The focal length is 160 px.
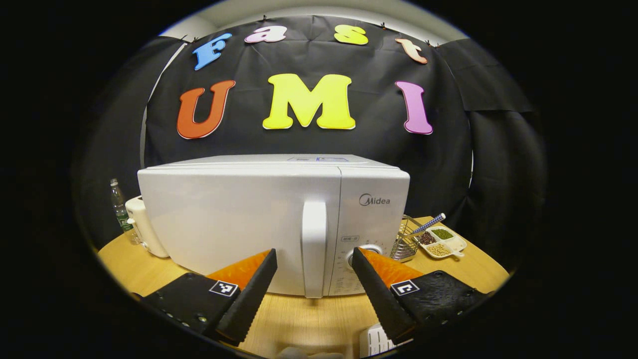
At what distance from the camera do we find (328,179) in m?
0.137

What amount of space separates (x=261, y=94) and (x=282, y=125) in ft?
0.591

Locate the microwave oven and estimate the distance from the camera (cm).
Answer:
(274, 219), 14.5 cm

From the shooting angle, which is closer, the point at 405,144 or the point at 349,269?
the point at 349,269

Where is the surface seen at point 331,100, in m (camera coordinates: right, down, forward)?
(0.051, -0.352, 0.537)

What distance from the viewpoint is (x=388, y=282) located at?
0.250 ft

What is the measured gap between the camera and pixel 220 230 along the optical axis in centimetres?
14.8

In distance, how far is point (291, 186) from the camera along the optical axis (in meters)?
0.137

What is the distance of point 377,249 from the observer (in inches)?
6.11

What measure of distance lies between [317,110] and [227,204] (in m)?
0.526

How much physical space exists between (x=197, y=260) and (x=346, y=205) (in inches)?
9.46

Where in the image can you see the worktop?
(304,318)

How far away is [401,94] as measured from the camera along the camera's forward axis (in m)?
0.529

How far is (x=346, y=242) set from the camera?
154 millimetres

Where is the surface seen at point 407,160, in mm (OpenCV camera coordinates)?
(362, -99, 567)

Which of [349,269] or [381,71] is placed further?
[381,71]

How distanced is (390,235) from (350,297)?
0.164 metres

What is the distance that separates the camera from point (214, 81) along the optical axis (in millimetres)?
453

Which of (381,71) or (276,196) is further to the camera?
(381,71)

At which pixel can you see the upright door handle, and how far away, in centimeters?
(314,247), 12.8 centimeters
